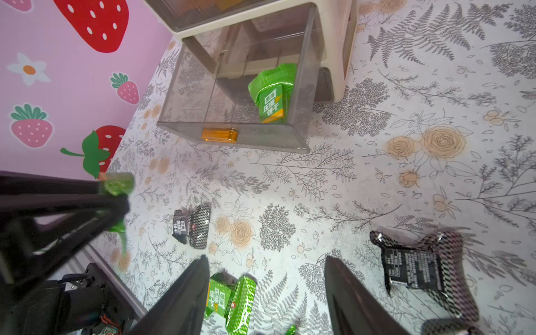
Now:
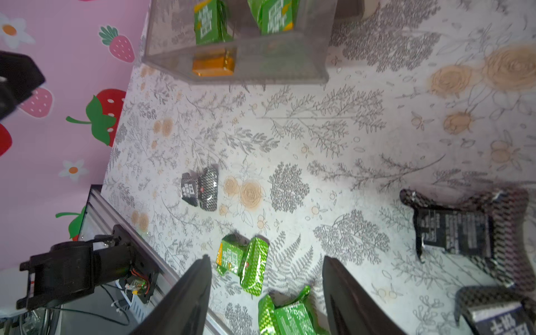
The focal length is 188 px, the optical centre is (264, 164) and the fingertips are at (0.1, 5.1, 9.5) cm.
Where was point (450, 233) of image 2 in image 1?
[410, 269]
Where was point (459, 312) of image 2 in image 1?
out of view
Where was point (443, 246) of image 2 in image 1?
[405, 281]
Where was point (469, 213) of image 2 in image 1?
[422, 252]
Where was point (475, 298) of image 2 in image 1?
[435, 329]
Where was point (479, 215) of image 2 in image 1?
[429, 253]
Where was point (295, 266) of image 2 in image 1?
[281, 306]
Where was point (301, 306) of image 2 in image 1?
out of view
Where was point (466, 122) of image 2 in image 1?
[414, 179]
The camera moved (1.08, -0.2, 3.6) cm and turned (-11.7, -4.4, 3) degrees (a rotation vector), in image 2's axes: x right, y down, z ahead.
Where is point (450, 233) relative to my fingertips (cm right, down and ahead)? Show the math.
In image 1: (410, 269)
Lens distortion: small
Without the rotation = (410, 269) rotated by (11.7, 4.4, -3) degrees = (425, 220)
Shift in x = 425 − 450 = -25 px
Pixels from centre = 425 − 264 = 161 px
Depth = (focal length × move right − pixels from centre × move ahead) ÷ shift = (188 × 1.08 − 161 × 3.6) ÷ (-25) = (203.04 − 579.6) ÷ (-25) = -376.56 ÷ (-25) = 15.1 cm
Right of the camera ≈ 15.0 cm
Down from the camera ≈ 5.2 cm
Offset = (right, down, depth) − fingertips = (15.0, 5.2, 15.1) − (0.1, 5.1, 9.5) = (14.9, 0.1, 5.6) cm
Between the fingers? no
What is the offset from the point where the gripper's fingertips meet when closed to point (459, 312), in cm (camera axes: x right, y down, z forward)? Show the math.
In image 1: out of view, so can't triangulate
Depth by eye ≈ 15.0 cm
Right of the camera ≈ 15.6 cm
Down from the camera ≈ 11.1 cm
Offset = (right, down, depth) − fingertips = (15.6, 11.1, 15.0) − (0.1, 5.1, 9.5) = (15.5, 6.0, 5.5) cm
Between the fingers? no
